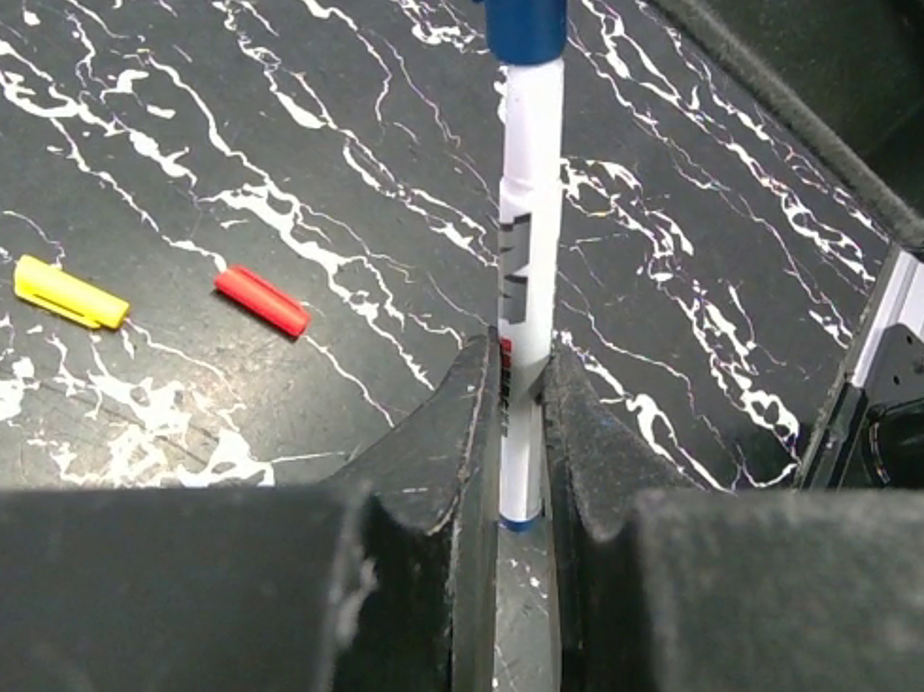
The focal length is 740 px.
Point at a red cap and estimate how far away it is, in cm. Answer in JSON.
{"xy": [240, 283], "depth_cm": 31.5}
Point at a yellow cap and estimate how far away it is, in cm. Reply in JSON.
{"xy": [40, 283], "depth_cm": 28.0}
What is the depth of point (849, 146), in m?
0.112
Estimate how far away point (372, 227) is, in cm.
36.7
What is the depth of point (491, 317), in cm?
37.8
